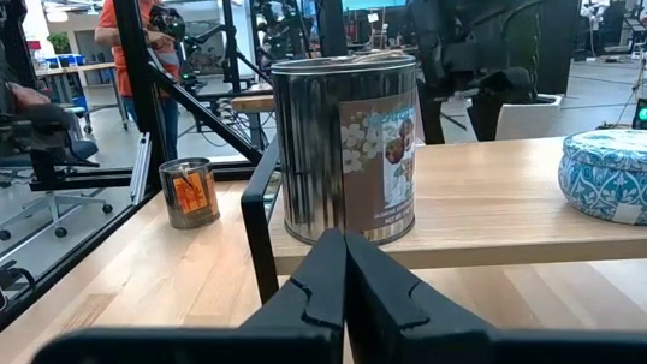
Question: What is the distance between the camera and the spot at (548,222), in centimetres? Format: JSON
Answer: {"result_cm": 21.0}

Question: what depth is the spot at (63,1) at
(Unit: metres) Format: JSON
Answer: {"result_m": 3.935}

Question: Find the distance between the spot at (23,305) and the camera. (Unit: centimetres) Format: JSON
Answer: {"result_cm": 40.4}

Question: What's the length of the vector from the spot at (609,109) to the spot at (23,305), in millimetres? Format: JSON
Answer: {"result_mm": 5220}

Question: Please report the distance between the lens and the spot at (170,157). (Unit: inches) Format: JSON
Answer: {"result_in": 30.1}

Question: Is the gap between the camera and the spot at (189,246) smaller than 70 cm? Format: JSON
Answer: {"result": true}

